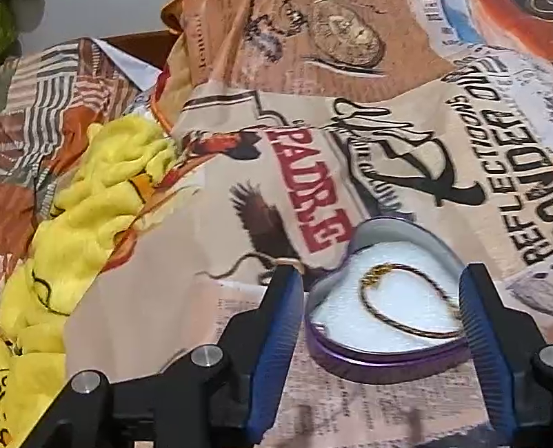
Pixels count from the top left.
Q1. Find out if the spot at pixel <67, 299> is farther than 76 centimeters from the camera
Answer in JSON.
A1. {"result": false}

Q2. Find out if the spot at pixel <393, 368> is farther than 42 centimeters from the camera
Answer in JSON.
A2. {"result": false}

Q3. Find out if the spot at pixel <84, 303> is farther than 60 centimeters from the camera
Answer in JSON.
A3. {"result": false}

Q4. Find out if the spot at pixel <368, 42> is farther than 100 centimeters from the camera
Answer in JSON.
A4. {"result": false}

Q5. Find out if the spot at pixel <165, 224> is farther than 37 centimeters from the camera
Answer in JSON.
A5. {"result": false}

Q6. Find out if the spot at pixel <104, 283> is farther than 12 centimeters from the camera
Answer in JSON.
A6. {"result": true}

